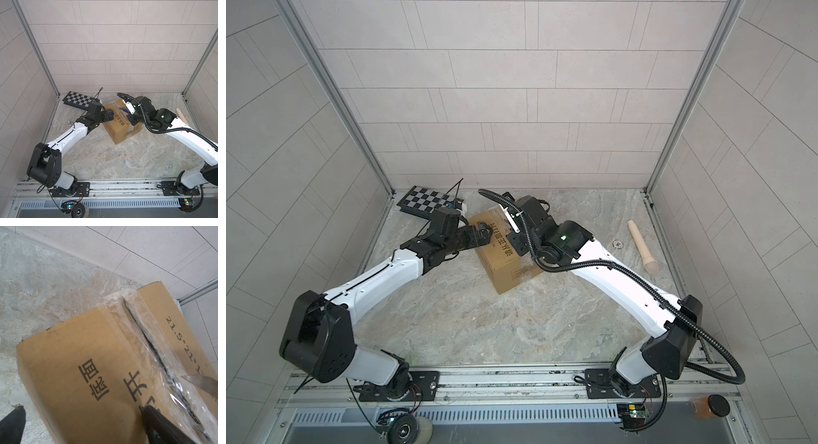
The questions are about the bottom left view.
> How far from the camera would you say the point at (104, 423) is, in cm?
7.4 cm
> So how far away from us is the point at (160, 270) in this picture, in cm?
55.2 cm
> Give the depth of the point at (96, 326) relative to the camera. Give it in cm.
9.7 cm
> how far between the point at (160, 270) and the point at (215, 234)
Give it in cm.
15.3 cm
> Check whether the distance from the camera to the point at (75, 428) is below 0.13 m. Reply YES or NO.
YES
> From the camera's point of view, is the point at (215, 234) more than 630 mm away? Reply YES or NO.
NO
